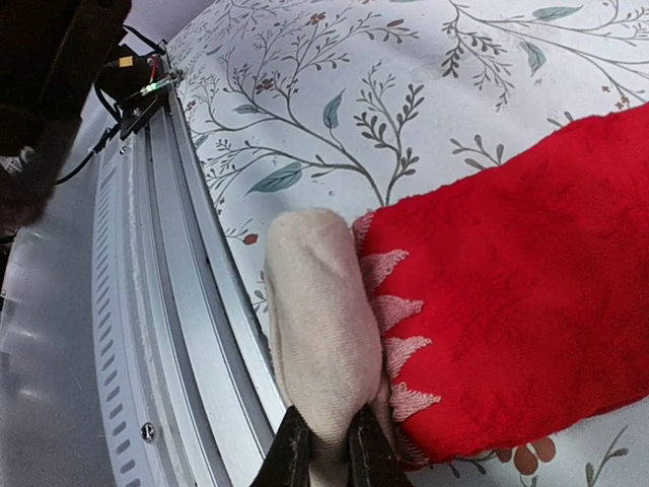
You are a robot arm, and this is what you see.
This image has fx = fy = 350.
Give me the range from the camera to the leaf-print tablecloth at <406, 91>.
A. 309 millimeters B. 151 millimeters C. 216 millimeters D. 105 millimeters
B
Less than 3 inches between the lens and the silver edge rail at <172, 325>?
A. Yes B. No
B
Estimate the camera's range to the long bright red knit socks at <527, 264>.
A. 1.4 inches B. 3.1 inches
B
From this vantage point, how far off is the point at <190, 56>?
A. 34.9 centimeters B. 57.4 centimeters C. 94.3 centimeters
A
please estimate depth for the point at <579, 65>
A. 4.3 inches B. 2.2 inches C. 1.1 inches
A
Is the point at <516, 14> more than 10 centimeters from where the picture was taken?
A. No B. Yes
B
